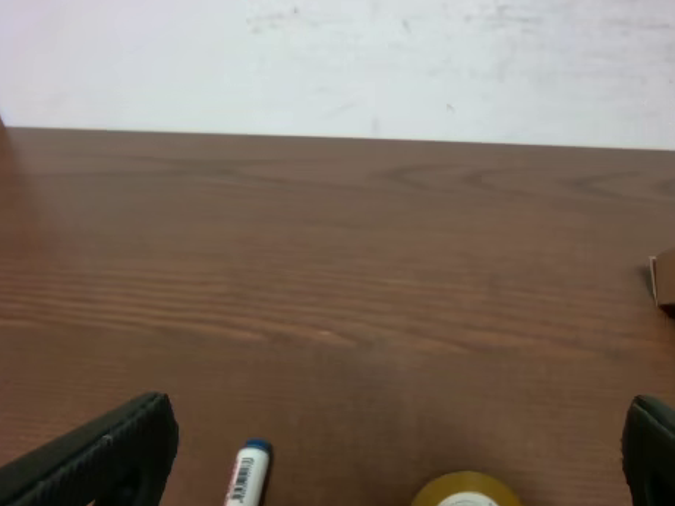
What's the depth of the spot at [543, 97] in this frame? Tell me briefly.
49.7cm, roughly.
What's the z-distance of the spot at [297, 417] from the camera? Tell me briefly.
It's about 27.3cm away.
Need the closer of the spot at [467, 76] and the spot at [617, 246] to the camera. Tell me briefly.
The spot at [617, 246] is closer to the camera.
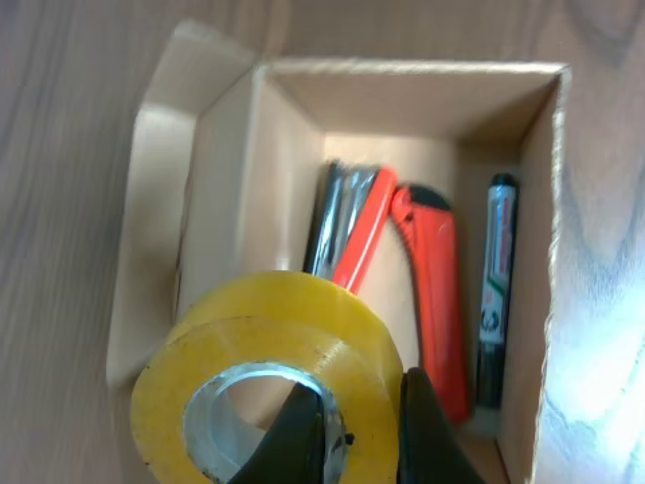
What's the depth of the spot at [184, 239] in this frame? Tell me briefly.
31.0cm, roughly.
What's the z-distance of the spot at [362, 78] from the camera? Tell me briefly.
It's about 21.2cm away.
